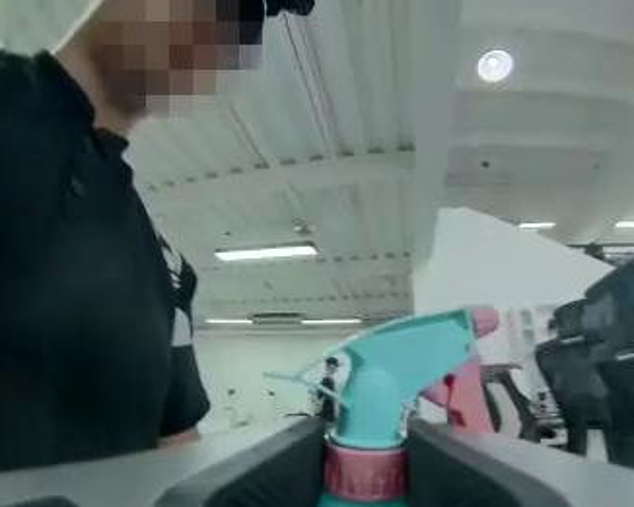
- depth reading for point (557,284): 10.3 feet
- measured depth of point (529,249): 11.3 feet
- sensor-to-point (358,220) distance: 10.1 feet
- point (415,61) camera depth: 4.3 feet
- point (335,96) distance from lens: 5.8 feet
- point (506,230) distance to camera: 12.0 feet
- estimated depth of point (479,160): 16.5 feet
